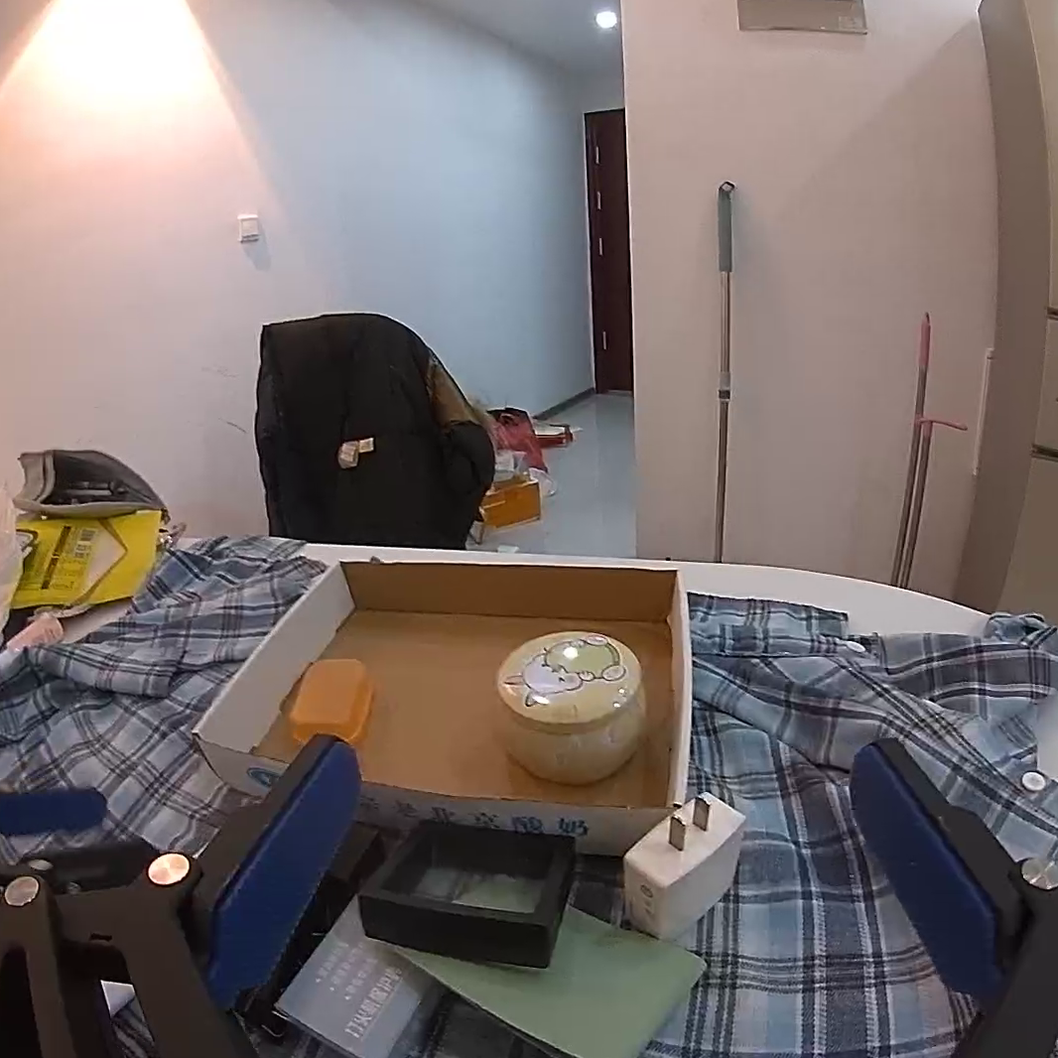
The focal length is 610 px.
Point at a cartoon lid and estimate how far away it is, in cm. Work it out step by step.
Location: (570, 705)
Edges: (498, 678), (640, 678)
Size in the image = 640 - 498 = 142 px
True size: about 6.7 cm
Distance = focal length * true size / size in the image = 610 * 6.7 / 142 = 28.8 cm
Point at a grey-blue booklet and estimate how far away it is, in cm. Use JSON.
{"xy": [358, 1002], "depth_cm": 16.0}
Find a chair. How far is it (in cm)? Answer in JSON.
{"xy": [369, 432], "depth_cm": 139.9}
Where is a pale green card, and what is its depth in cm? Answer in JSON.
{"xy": [574, 991], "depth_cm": 16.7}
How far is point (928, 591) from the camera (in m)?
1.52
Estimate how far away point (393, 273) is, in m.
2.30
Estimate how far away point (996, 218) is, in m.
1.04
